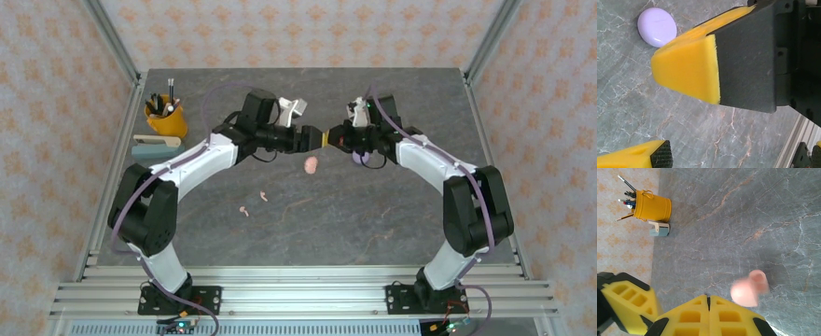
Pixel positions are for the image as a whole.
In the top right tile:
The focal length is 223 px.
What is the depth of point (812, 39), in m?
0.120
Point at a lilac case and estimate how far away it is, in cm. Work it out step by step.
Position in the image: (657, 26)
Edges: (640, 36), (671, 16)
Span in the image = √((671 − 640)² + (36 − 16)²) = 37 px
True span ≈ 4.7 cm
Distance from the camera = focal length × true span ÷ span in the image = 223 × 4.7 ÷ 37 = 28.3 cm
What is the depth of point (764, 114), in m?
0.447
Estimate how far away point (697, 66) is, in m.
0.106
